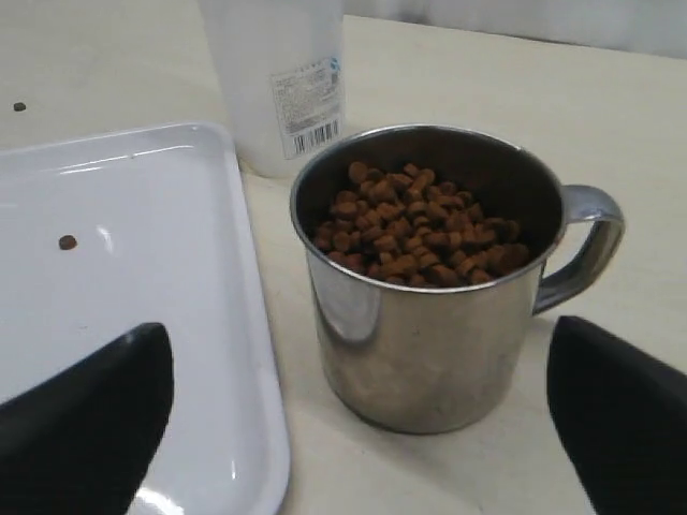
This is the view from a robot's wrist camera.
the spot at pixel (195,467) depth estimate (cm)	18.2
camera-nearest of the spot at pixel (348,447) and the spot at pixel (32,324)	spot at pixel (348,447)
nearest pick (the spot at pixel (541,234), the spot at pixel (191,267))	spot at pixel (541,234)
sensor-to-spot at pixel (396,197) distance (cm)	18.6
